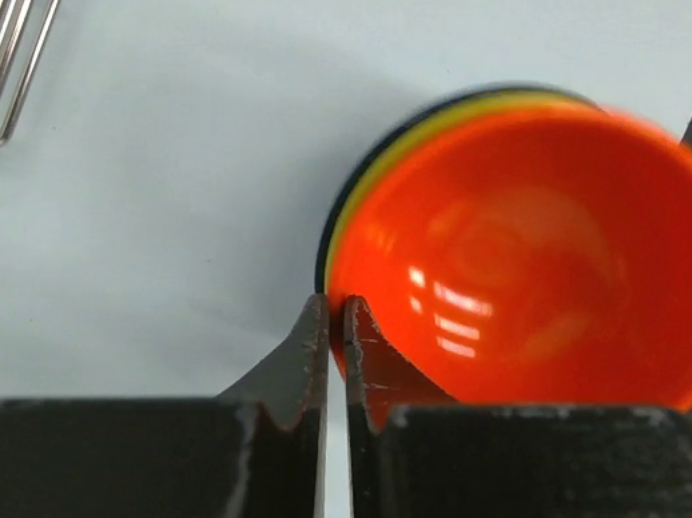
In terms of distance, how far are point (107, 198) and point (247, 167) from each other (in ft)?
0.18

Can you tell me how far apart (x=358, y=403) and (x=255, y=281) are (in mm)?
141

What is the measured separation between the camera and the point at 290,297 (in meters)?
0.21

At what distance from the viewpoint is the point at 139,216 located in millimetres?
202

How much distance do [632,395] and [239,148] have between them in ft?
0.53

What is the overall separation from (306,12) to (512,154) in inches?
3.90

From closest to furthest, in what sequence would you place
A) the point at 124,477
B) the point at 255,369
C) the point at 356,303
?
1. the point at 124,477
2. the point at 255,369
3. the point at 356,303

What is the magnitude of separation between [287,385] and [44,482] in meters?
0.05

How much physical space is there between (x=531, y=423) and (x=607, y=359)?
0.526ft

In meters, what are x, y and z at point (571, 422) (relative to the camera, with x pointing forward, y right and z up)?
(0.034, 0.015, -0.011)

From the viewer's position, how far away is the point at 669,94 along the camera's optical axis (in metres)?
0.22

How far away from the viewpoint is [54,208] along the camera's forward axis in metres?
0.20

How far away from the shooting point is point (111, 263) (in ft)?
0.67

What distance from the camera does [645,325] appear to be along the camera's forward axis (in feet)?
0.55

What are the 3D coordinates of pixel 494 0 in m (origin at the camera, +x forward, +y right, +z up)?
(0.206, 0.060, 0.104)

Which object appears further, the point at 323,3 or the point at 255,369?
the point at 323,3

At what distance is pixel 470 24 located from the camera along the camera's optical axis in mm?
206

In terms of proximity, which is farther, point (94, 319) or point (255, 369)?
point (94, 319)

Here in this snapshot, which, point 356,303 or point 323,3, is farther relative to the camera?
point 323,3

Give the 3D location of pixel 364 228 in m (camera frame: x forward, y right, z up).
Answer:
(0.143, 0.005, 0.008)

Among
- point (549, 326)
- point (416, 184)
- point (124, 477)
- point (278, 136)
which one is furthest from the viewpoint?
point (278, 136)

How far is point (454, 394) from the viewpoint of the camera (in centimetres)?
18.2

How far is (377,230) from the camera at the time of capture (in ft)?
0.55
